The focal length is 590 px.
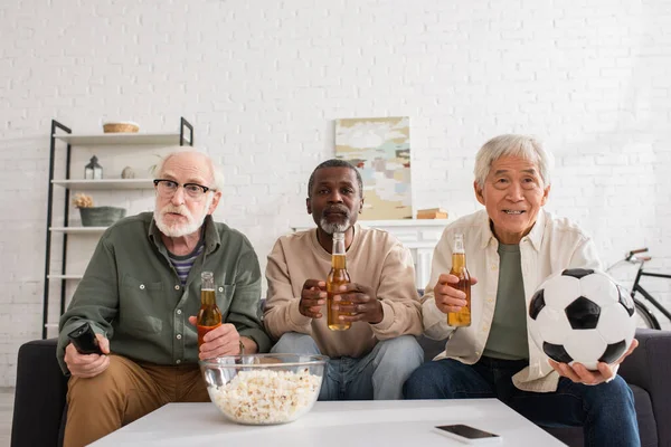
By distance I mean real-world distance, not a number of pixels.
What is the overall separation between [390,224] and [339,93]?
119cm

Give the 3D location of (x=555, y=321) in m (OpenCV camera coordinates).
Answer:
(0.52, 0.23, 1.38)

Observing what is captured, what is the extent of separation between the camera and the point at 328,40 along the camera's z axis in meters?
4.65

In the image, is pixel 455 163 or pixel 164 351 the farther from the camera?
pixel 455 163

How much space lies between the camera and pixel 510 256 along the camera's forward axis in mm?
1938

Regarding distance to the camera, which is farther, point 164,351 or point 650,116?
point 650,116

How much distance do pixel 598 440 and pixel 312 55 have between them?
12.4 ft

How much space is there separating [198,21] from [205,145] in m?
1.02

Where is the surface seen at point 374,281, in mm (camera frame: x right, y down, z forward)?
(140, 209, 2127)

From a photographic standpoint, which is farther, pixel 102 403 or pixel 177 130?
pixel 177 130

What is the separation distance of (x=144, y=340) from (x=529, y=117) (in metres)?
3.56

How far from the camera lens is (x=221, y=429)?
1.24m

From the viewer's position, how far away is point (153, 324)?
75.0 inches

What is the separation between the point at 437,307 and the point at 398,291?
312mm

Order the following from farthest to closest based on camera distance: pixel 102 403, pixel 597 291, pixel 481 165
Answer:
1. pixel 481 165
2. pixel 102 403
3. pixel 597 291

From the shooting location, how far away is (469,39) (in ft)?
15.0

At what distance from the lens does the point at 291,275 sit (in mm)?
2145

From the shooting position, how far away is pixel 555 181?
448cm

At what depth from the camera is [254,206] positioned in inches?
180

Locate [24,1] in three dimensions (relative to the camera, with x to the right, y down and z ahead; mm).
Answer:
(-2562, -1826, 4816)

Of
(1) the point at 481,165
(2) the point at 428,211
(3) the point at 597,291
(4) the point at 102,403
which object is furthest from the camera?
(2) the point at 428,211

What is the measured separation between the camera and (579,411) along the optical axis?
64.3 inches

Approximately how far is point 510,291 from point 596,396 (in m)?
0.45
